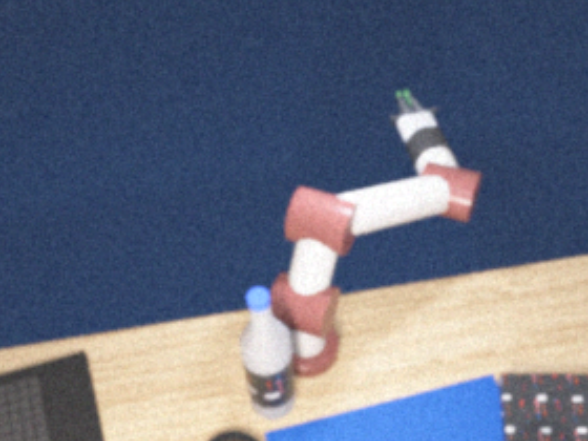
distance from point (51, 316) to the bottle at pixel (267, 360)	1.4 m
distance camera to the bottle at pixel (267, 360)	1.3 m
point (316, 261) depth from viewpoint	1.4 m
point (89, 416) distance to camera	1.4 m
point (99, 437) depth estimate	1.4 m
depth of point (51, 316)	2.6 m
